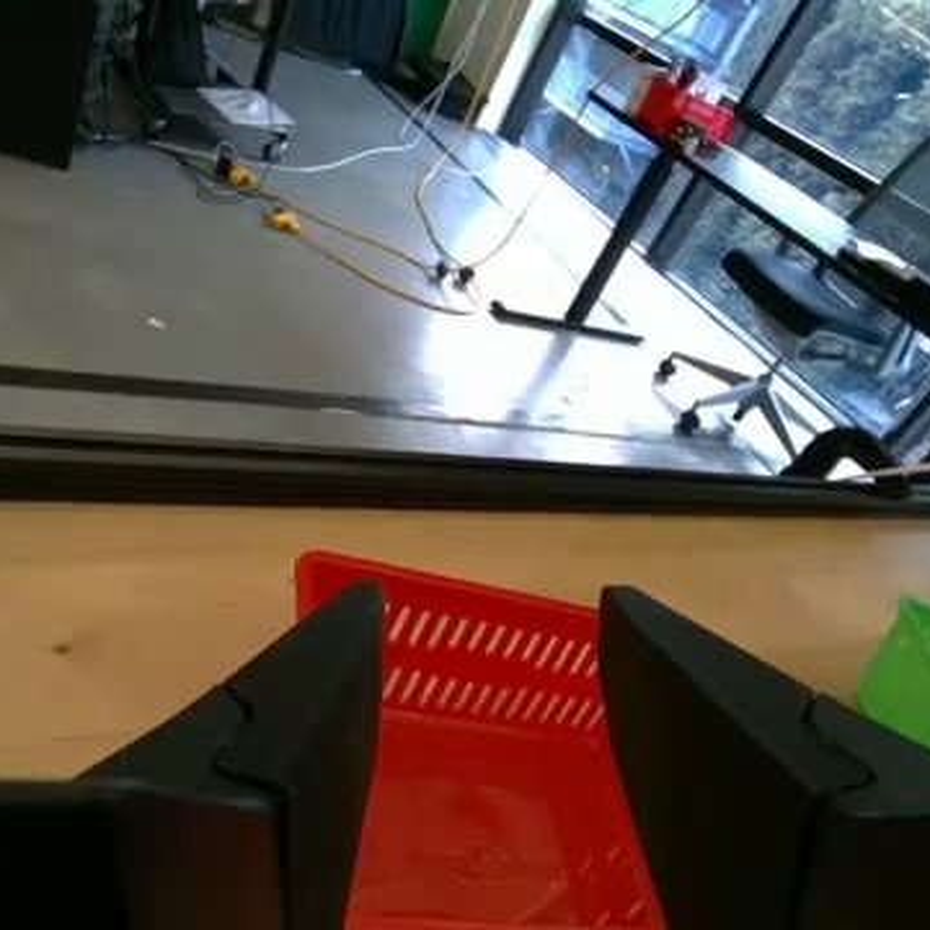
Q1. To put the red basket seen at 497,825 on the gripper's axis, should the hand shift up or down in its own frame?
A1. Down

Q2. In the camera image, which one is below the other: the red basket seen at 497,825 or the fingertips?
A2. The red basket seen at 497,825

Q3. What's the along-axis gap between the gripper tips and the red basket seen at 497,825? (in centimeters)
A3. About 12.4 cm

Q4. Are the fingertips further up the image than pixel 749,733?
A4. Yes

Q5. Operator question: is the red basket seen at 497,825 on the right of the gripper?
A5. Yes

